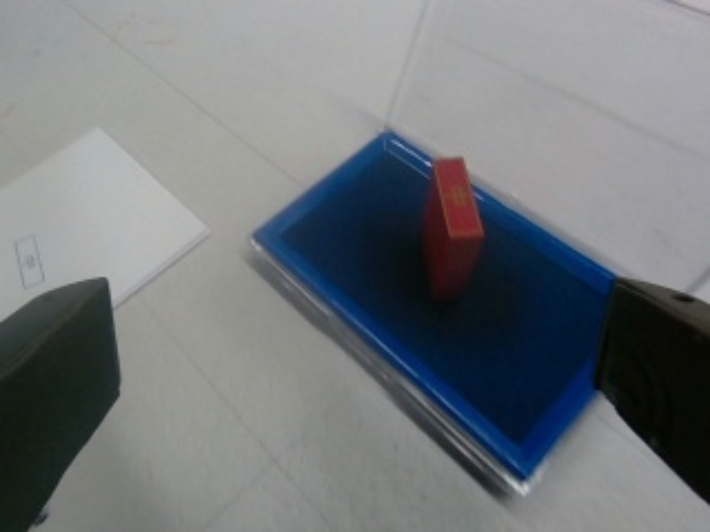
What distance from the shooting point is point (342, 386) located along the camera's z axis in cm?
18.2

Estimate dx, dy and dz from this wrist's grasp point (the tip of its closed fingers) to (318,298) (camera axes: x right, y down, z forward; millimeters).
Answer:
(-12, 6, 72)

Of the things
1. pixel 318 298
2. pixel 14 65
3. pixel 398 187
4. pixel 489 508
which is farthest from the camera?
pixel 14 65

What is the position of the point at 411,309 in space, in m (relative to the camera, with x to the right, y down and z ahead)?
(0.020, 0.016, 0.181)

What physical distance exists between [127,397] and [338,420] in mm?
82

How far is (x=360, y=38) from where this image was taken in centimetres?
29.2

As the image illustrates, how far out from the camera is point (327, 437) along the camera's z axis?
172mm

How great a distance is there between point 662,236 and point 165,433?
8.52 inches

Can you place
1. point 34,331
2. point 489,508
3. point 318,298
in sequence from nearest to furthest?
point 34,331, point 489,508, point 318,298

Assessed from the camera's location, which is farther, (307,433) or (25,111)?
(25,111)

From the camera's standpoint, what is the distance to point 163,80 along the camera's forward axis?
0.278 metres

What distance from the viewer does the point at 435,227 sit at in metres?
0.166

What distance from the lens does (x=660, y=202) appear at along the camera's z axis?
223mm

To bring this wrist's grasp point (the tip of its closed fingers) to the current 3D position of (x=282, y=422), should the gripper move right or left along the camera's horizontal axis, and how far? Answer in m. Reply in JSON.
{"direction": "left", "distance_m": 0.025}

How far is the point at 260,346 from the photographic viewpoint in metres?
0.190

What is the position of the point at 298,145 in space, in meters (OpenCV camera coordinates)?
(-0.030, -0.063, 0.248)

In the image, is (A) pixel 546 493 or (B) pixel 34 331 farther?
(A) pixel 546 493

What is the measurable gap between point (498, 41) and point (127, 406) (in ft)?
0.866

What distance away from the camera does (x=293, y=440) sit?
17.2 cm

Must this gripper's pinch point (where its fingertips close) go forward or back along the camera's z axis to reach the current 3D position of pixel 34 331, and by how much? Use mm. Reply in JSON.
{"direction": "back", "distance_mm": 48}

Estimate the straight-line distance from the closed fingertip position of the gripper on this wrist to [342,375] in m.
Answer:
0.080

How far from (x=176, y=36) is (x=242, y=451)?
0.264m

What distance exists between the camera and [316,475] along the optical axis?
166 millimetres

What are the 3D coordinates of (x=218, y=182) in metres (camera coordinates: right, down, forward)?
(-0.068, -0.042, 0.235)

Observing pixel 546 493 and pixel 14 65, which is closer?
pixel 546 493

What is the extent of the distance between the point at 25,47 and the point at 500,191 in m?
0.317

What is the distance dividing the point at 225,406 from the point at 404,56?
0.218 m
